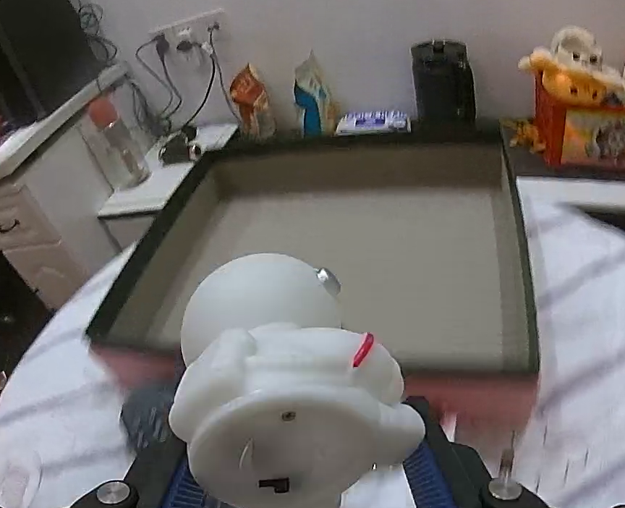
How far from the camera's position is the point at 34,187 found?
2.988ft

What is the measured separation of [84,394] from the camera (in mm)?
301

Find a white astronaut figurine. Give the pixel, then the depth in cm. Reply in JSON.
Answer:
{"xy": [292, 401], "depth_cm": 7.7}

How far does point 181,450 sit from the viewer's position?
8.3 cm

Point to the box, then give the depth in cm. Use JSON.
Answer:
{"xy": [357, 234], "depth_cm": 36.0}

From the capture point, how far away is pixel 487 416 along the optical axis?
0.212 meters

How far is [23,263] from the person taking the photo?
1.085 m

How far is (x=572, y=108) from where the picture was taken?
0.770m

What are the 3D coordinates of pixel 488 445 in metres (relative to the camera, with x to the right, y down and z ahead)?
(0.096, 0.101, 0.212)

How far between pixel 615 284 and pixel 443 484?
0.266 metres

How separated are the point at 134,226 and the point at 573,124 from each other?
1.080 metres

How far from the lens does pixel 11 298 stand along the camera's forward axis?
1.691 m

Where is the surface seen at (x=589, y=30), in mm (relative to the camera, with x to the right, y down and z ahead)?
(667, -558, 830)

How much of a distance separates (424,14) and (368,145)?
2.531 feet

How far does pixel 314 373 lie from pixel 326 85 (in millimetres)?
1154

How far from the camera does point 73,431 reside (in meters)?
0.277

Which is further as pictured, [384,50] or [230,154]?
[384,50]

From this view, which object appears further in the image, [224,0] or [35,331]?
[35,331]

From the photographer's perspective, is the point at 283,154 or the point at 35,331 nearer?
the point at 283,154
